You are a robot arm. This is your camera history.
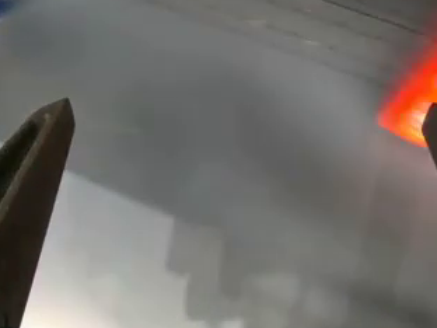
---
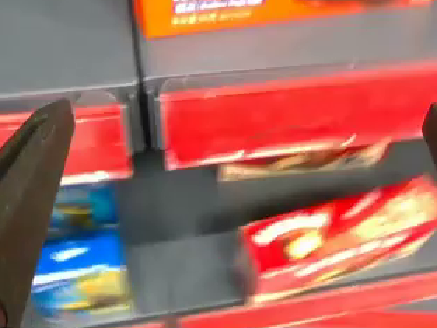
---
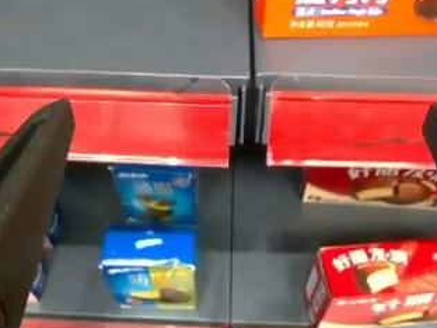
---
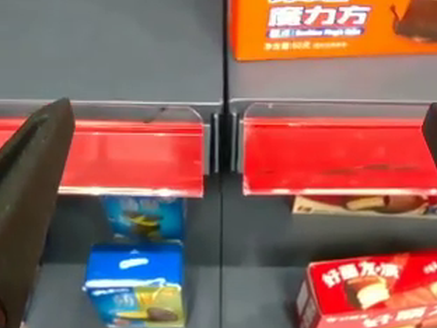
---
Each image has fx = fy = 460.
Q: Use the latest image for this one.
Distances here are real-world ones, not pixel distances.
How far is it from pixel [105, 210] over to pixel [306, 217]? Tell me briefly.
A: distance from pixel [105, 210] to pixel [306, 217] is roughly 27.4cm
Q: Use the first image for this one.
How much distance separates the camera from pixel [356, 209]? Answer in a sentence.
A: Judging by eye, pixel [356, 209] is 31.5cm from the camera.
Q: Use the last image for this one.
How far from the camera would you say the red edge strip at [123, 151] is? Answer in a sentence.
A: The distance between the lens and the red edge strip at [123, 151] is 22.7cm.
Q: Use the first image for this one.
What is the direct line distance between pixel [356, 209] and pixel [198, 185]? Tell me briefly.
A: Measured in 3D, the distance from pixel [356, 209] to pixel [198, 185] is 10.9cm.
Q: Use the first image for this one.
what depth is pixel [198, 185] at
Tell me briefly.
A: Pixel [198, 185] is at a depth of 31.5cm.
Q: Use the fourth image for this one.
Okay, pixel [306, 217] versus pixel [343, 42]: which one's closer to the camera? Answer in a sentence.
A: For pixel [306, 217] versus pixel [343, 42], closer to the camera is pixel [343, 42].
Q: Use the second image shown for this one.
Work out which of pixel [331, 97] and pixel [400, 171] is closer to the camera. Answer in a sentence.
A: Comparing pixel [331, 97] and pixel [400, 171], the smaller distance from the camera belongs to pixel [331, 97].
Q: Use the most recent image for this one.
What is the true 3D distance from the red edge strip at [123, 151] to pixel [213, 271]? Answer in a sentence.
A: Measured in 3D, the distance from the red edge strip at [123, 151] to pixel [213, 271] is 41.3cm.
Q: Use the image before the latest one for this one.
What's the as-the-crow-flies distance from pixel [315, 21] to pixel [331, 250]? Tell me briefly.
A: Pixel [315, 21] and pixel [331, 250] sit about 32.6cm from each other.
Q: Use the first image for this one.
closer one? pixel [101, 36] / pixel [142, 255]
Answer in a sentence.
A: When pixel [101, 36] and pixel [142, 255] are compared by distance to the camera, the closer is pixel [142, 255].
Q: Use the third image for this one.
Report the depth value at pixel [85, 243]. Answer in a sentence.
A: From where the picture was taken, pixel [85, 243] is about 62.1cm away.
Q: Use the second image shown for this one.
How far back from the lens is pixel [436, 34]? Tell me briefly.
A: The distance between the lens and pixel [436, 34] is 24.9cm.
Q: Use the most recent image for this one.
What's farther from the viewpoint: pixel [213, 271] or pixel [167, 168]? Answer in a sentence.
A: In terms of distance to the camera, between pixel [213, 271] and pixel [167, 168] the larger belongs to pixel [213, 271].
